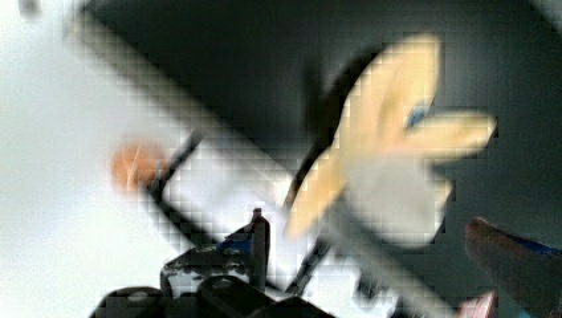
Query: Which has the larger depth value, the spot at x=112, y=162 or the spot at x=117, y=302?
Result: Of the spot at x=112, y=162 and the spot at x=117, y=302, the one farther from the camera is the spot at x=112, y=162.
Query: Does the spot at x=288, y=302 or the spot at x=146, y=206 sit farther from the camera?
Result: Looking at the spot at x=288, y=302 and the spot at x=146, y=206, the one further back is the spot at x=146, y=206.
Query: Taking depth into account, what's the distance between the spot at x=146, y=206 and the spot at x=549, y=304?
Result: The spot at x=549, y=304 lies at a distance from the spot at x=146, y=206 of about 39.7 cm.
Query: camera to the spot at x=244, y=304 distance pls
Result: The camera is separated from the spot at x=244, y=304 by 9.3 cm.
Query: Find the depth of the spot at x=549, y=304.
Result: The depth of the spot at x=549, y=304 is 11.8 cm.
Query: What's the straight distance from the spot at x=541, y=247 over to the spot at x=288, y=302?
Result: In the real scene, the spot at x=541, y=247 and the spot at x=288, y=302 are separated by 9.1 cm, point to point.
